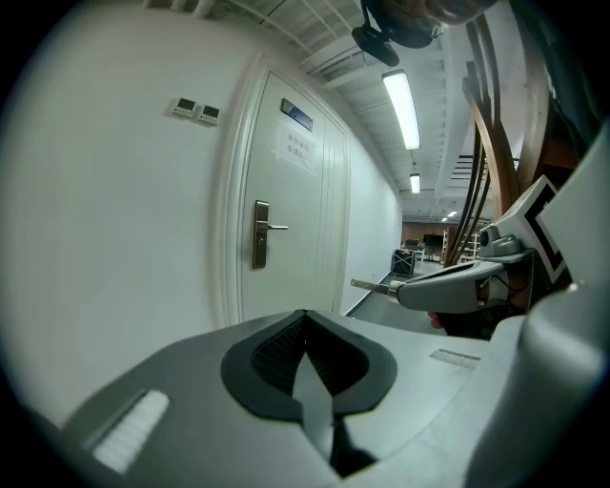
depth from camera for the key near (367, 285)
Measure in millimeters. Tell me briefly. Relative to the camera, the key near (367, 285) sits at a depth of 155 mm.
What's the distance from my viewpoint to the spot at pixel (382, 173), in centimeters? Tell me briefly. Relative to the camera, the spot at pixel (382, 173) sits at a depth of 224.3 cm.
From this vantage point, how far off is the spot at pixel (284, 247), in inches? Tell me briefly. The camera sees the spot at pixel (284, 247) at a depth of 31.4 in.
